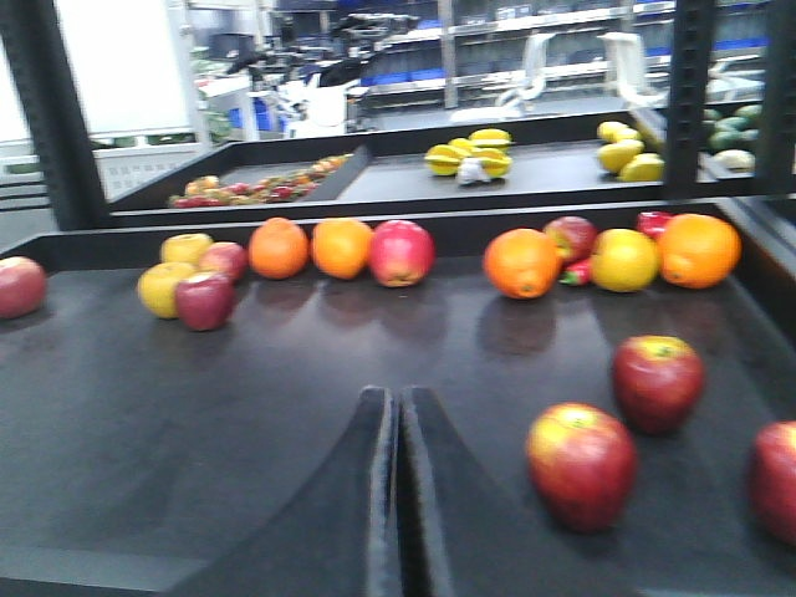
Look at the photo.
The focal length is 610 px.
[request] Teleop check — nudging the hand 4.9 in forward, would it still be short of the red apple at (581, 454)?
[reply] Yes.
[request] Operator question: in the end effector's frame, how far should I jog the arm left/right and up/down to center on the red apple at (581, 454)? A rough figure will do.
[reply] Right: 13 cm, then down: 19 cm.
